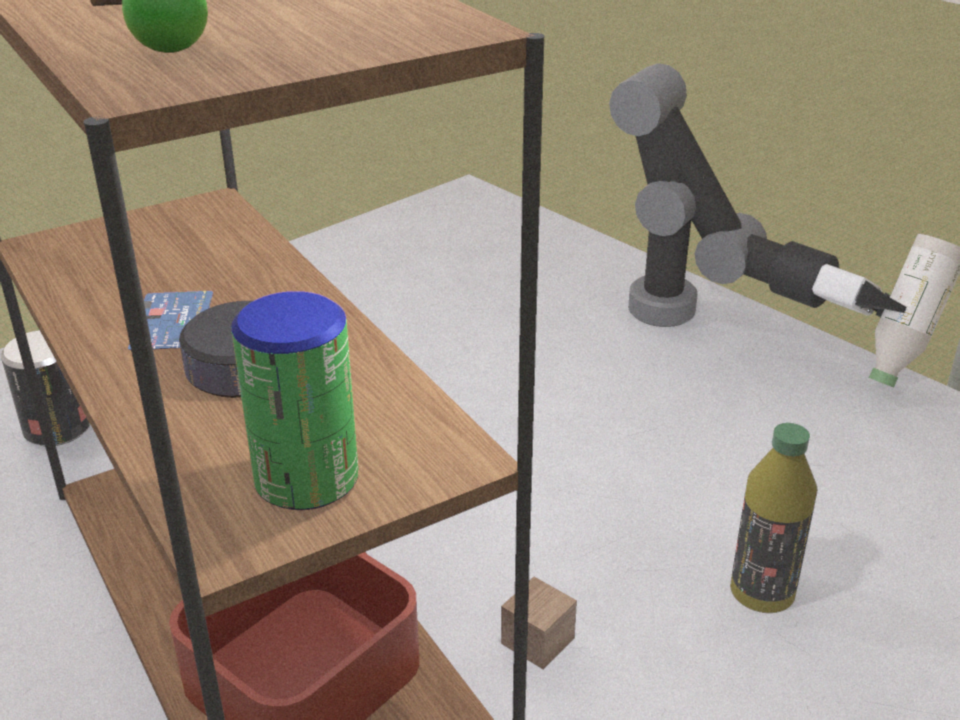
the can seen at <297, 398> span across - 6.3 centimetres.
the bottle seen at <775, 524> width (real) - 5.9 centimetres.
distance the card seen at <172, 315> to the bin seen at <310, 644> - 30.7 centimetres.
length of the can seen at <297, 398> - 13.3 centimetres.
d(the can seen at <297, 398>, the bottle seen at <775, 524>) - 49.6 centimetres.
